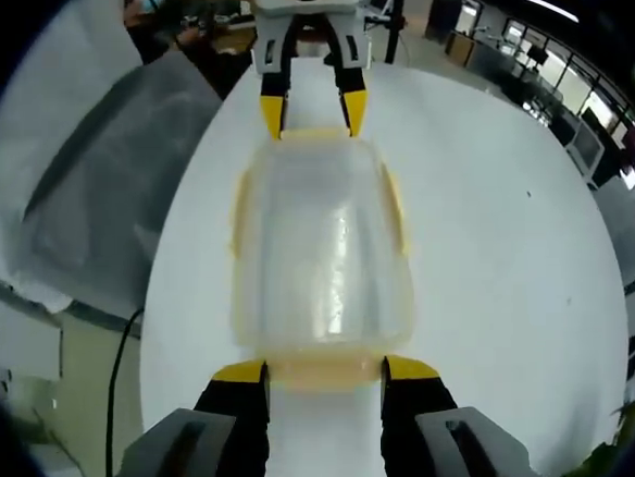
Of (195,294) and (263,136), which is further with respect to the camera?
(263,136)

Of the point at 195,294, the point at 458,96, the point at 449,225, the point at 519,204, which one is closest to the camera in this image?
the point at 195,294

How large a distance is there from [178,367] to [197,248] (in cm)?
12.9

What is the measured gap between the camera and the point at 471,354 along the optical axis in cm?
17.8

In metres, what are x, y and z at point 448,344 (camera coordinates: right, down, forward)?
(0.131, 0.105, 0.185)

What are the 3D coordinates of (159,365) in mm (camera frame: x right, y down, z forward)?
(-164, 127, 168)

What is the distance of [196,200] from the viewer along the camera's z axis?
26.2 centimetres

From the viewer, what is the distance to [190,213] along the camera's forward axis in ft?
0.828

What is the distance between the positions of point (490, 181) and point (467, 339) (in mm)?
267

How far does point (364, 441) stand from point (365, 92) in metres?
0.311

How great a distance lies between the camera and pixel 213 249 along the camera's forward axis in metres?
0.230

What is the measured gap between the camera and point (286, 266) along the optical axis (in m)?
0.190

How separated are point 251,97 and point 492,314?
53.1 centimetres

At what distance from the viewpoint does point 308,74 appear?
445 millimetres

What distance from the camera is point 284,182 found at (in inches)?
9.04

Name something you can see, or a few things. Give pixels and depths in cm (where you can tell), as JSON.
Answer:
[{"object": "chair", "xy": [91, 199]}, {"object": "container", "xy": [322, 254], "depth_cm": 19.6}]

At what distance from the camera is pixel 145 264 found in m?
0.233

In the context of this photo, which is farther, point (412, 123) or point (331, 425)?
point (412, 123)
